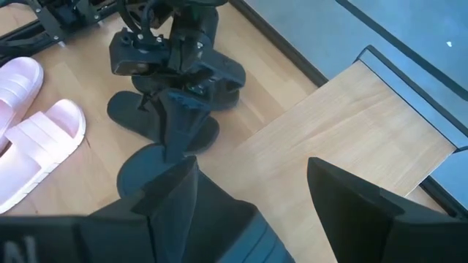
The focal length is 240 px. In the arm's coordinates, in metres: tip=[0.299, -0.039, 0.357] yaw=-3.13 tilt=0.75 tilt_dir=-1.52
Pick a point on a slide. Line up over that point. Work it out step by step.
Slide: pixel (218, 218)
Going straight down, the gripper lands at: (249, 205)
Gap right in the picture: about -0.035 m
Gap up in the picture: about -0.016 m
Picture right, in the arm's axes = (cos(yaw), sin(yaw)) = (cos(-3.13), sin(-3.13)) = (-1.000, -0.012)
Picture up, in the arm's axes = (-sin(yaw), cos(yaw)) = (0.012, -1.000)
Move = gap right * picture right + gap up * picture up = -0.035 * (-1.000, -0.012) + (-0.016) * (0.012, -1.000) = (0.035, 0.016) m
Goal = tip + move = (0.299, -0.039) + (0.035, 0.016) = (0.334, -0.023) m
Length of the move = sqrt(0.035^2 + 0.016^2) = 0.038 m
Lined up before the move (within 0.02 m)? 0.038 >= 0.02, so no
